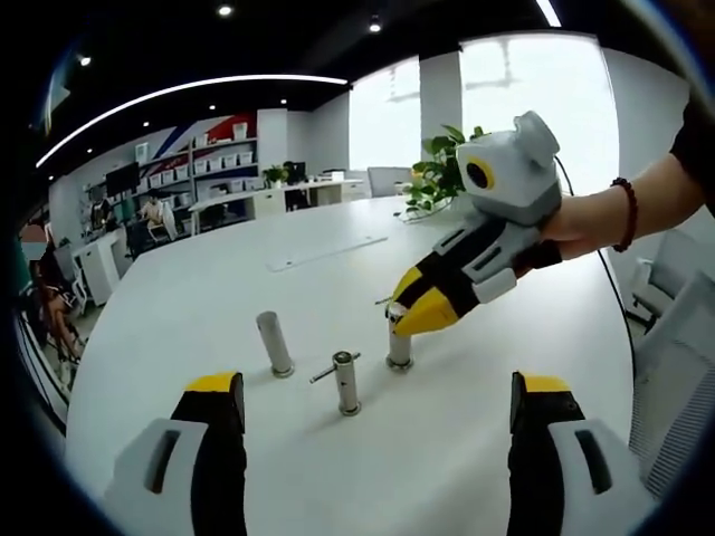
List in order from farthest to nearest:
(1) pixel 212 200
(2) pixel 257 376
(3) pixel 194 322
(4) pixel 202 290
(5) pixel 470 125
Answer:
(1) pixel 212 200 > (5) pixel 470 125 > (4) pixel 202 290 > (3) pixel 194 322 > (2) pixel 257 376

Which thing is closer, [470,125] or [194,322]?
[194,322]

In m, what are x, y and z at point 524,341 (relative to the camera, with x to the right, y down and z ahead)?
(0.182, 0.083, 0.231)

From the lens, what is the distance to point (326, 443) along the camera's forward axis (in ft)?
0.461

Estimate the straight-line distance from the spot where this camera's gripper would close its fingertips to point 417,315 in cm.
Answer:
6.6

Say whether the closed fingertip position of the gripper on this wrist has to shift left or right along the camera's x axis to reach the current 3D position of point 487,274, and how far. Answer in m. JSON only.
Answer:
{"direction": "right", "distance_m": 0.076}

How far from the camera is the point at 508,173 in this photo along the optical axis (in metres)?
0.127

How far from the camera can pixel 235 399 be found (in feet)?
0.243

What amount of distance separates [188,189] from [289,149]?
8.448ft

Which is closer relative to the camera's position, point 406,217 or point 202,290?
point 202,290

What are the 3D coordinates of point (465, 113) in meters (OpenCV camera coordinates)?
(1.084, -1.832, 2.134)

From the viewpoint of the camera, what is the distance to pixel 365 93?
3357 mm

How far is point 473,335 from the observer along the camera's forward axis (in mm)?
252

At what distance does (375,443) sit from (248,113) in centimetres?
599.1

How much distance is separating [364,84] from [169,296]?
455.3 centimetres

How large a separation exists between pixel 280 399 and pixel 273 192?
2.885 meters

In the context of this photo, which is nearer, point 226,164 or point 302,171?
point 302,171

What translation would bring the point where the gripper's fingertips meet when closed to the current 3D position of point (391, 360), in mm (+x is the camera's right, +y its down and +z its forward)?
(16, 26, 100)

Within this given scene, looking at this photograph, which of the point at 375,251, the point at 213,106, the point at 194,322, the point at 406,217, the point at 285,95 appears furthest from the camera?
the point at 285,95

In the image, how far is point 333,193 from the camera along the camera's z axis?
339.5cm

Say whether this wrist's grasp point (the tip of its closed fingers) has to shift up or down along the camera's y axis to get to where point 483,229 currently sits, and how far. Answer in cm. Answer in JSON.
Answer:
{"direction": "up", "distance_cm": 9.4}

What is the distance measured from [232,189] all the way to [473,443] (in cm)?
525.6

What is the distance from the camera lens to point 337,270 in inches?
16.52

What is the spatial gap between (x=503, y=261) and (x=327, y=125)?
17.944 feet

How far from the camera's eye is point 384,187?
5.584 feet

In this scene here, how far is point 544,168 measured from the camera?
0.397 feet

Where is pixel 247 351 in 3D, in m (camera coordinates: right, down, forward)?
(-0.139, 0.089, 0.229)
